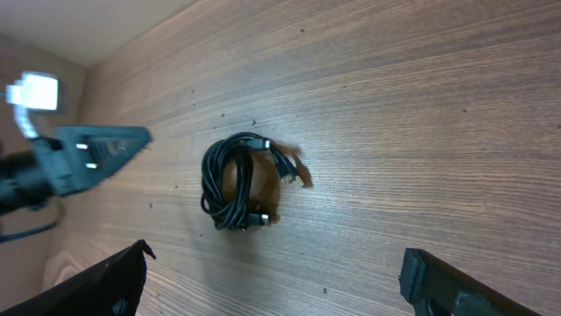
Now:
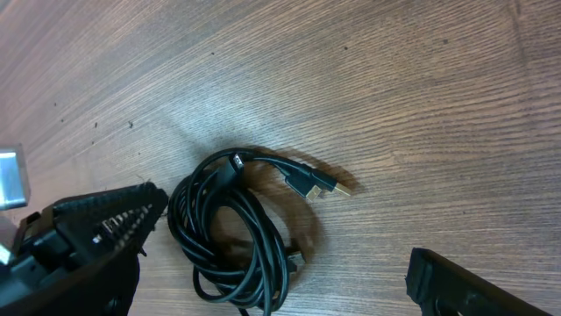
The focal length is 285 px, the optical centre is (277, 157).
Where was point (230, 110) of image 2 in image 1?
[347, 133]
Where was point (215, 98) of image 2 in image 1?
[336, 121]
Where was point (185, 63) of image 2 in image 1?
[318, 88]
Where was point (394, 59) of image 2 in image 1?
[507, 129]
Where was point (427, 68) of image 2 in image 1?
[536, 143]
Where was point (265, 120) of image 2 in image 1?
[375, 148]
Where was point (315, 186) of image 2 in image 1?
moved
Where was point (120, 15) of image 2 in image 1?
[273, 39]
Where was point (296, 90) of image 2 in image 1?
[410, 132]
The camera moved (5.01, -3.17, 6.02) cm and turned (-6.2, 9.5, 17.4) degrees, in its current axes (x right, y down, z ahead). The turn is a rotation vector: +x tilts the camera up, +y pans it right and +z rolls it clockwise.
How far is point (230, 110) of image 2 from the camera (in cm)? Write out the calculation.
Match in image 1: (347, 133)
Lens distortion: small
With the camera's turn undone = (347, 133) rotated by (6.2, -9.5, -17.4) degrees = (285, 90)
Shift in x = 285 - 230 = 55 px
Pixels from centre = 285 - 277 = 8 px
Depth = (focal length · move right - pixels from centre · move ahead) / shift = (285 · 5.01 - 8 · 6.02) / 55 = (1427.85 - 48.16) / 55 = 1379.69 / 55 = 25.1 cm
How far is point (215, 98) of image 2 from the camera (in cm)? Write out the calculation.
Match in image 1: (336, 121)
Lens distortion: small
With the camera's turn undone = (336, 121) rotated by (6.2, -9.5, -17.4) degrees = (271, 81)
Shift in x = 271 - 215 = 56 px
Pixels from centre = 271 - 277 = -6 px
Depth = (focal length · move right - pixels from centre · move ahead) / shift = (285 · 5.01 - (-6) · 6.02) / 56 = (1427.85 - (-36.12)) / 56 = 1463.97 / 56 = 26.1 cm
